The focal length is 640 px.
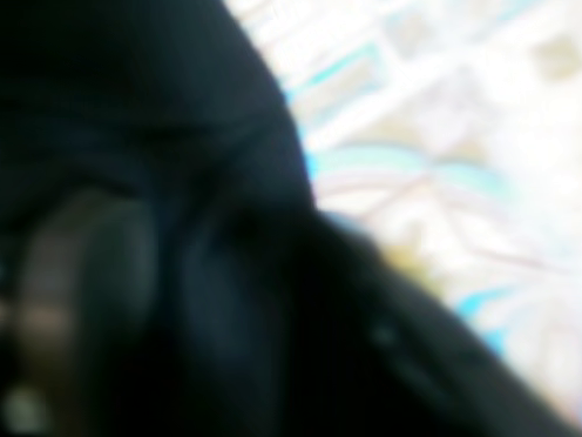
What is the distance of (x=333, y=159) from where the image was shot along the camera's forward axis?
0.117 metres

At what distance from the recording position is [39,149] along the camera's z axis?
0.104 meters

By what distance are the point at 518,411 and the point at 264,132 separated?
0.058 metres

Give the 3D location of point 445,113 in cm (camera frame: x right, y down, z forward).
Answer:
(2.6, -1.8, 12.2)

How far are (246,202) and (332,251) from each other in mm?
16

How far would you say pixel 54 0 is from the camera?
10.5cm

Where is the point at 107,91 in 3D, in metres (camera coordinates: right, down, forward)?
(-0.030, -0.021, 0.105)

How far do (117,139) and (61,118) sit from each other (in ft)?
0.033

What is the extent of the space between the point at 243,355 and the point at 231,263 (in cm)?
1.5

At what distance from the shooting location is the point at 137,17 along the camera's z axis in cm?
10.6

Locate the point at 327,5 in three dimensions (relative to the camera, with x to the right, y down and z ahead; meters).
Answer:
(0.006, -0.037, 0.120)

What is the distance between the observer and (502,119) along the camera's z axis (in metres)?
0.123

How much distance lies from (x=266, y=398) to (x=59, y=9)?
2.84 inches

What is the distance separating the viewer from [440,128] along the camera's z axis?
0.122 m

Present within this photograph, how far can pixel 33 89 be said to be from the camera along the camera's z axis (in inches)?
4.11

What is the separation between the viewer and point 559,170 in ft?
0.407

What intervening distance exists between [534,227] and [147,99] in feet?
0.236

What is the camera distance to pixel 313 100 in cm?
11.8
